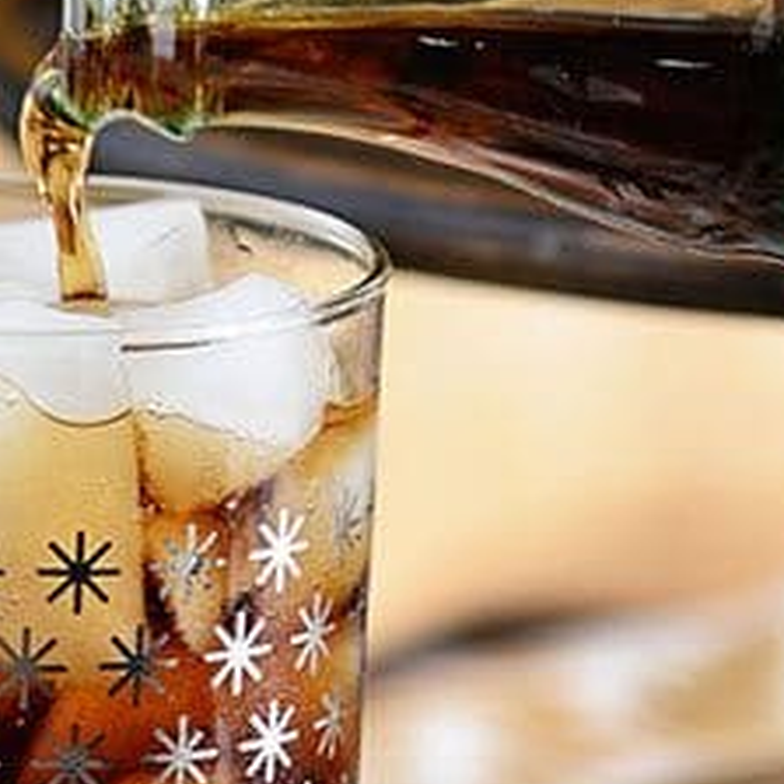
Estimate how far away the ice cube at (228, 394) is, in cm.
88.0
